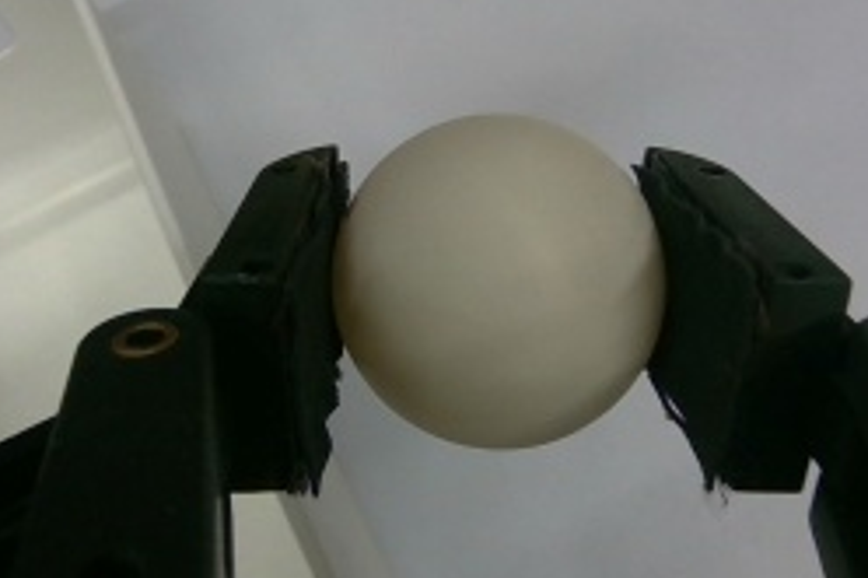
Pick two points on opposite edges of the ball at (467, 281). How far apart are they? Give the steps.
Physical span ≈ 3.9 cm
Edges: (334, 281), (663, 281)
Apparent span = 663 - 334 = 329 px
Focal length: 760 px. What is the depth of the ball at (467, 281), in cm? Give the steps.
Depth = focal length * physical span / apparent span = 760 * 3.9 / 329 = 9.0 cm
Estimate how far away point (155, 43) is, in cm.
28.5
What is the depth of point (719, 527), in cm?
20.8
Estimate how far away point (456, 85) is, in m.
0.268
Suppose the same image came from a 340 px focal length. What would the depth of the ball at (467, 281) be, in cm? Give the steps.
Depth = focal length * physical span / apparent span = 340 * 3.9 / 329 = 4.0 cm
